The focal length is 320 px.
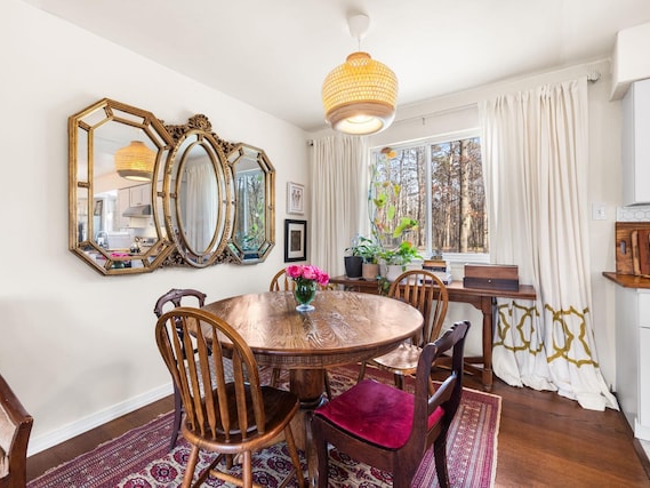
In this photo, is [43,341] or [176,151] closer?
[43,341]

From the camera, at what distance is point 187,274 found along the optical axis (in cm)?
258

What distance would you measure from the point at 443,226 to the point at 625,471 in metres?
2.02

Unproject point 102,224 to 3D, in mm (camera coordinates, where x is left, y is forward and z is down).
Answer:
(1442, 2053, -126)

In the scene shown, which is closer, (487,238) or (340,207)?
(487,238)

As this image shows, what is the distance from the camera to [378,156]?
3.48 metres

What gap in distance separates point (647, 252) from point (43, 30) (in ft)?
13.3

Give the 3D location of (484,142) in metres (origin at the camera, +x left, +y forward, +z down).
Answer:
(-1.36, 2.74, -0.87)

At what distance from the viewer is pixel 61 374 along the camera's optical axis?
189 cm

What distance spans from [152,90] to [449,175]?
8.61 feet

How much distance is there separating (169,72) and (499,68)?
8.44ft

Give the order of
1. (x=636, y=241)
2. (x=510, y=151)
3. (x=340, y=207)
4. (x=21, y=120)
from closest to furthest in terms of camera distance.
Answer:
(x=21, y=120) < (x=636, y=241) < (x=510, y=151) < (x=340, y=207)

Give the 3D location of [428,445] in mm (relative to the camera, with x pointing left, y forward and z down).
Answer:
(-384, 1186, 744)

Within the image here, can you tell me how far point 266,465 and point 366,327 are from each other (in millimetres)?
932

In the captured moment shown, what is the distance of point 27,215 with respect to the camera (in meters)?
1.78

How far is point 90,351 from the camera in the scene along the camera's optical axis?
2.02 metres

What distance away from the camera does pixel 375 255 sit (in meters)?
3.09

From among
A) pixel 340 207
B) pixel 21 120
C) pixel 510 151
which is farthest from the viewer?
pixel 340 207

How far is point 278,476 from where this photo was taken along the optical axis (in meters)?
1.58

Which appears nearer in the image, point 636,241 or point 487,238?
point 636,241

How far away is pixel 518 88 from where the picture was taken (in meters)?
2.69

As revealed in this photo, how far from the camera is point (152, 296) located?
7.69 feet

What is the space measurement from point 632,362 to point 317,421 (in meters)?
2.00
